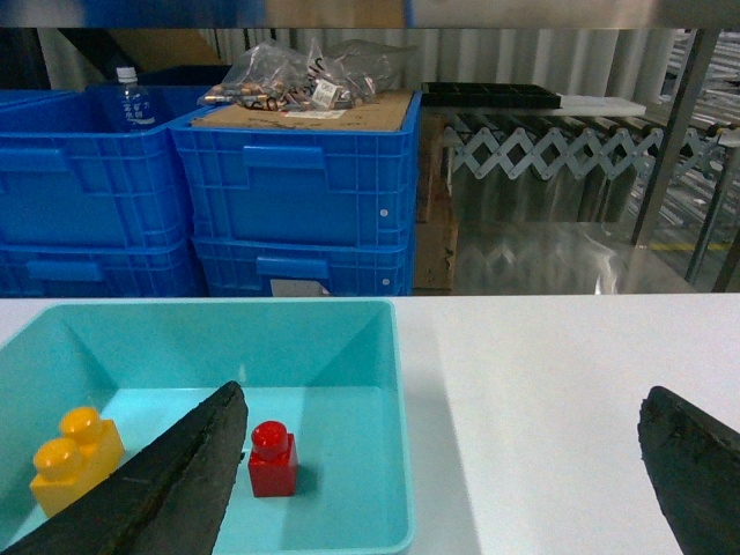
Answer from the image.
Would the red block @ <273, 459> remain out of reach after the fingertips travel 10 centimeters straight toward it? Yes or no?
Yes
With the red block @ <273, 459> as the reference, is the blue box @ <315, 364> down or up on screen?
Up
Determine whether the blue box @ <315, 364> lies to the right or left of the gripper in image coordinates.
Left
